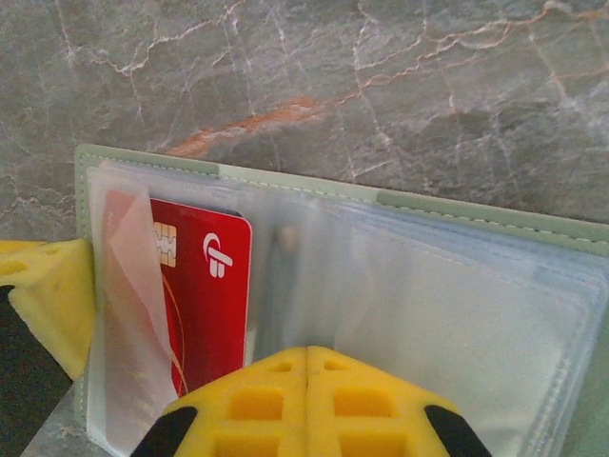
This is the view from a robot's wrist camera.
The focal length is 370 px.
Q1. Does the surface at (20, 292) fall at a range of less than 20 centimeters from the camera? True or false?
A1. True

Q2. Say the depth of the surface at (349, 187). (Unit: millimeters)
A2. It's about 90 millimeters away.

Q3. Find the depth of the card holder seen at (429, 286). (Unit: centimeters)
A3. 8.4 centimeters, roughly.

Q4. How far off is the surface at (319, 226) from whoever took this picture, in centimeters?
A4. I'd estimate 9.4 centimeters.

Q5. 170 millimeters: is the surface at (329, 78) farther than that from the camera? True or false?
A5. False

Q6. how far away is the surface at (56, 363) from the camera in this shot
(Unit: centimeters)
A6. 10.0 centimeters, roughly.

